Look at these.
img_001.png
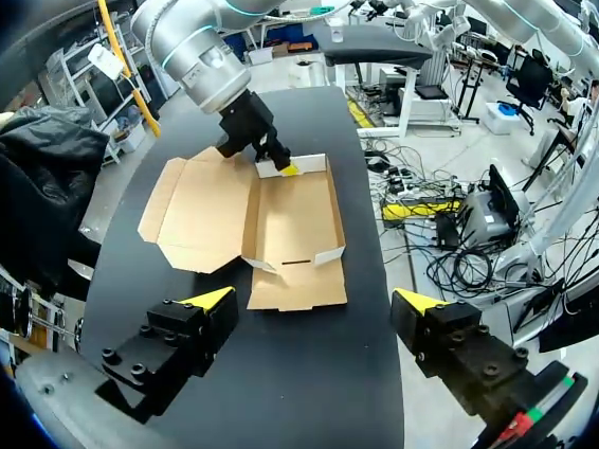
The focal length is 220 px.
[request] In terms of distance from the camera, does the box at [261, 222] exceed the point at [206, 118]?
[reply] no
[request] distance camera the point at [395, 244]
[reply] about 42.4 in
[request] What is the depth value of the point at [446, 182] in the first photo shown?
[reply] about 49.4 in
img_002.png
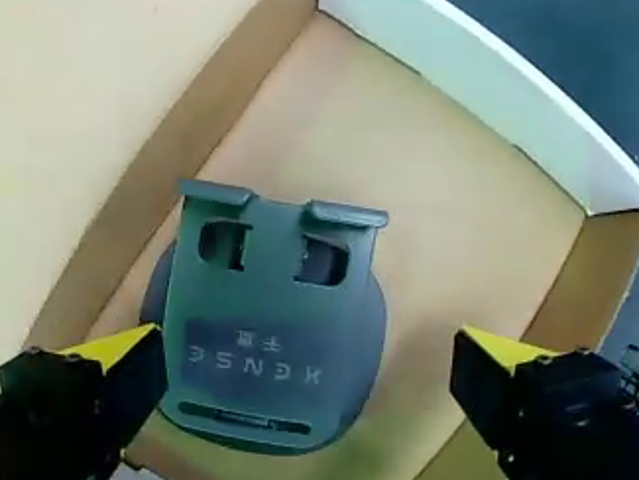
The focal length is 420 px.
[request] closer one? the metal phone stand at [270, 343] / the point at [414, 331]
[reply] the metal phone stand at [270, 343]
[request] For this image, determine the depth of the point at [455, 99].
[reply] about 5.4 in
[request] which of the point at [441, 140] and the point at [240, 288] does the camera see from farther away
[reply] the point at [441, 140]
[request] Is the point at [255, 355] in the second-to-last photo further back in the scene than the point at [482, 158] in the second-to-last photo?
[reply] no
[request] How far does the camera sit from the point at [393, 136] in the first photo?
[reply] about 62.3 in
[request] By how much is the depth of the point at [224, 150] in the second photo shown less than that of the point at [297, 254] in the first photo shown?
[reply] 8.4 in
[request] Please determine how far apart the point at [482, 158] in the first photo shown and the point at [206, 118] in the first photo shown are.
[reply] about 78.5 in
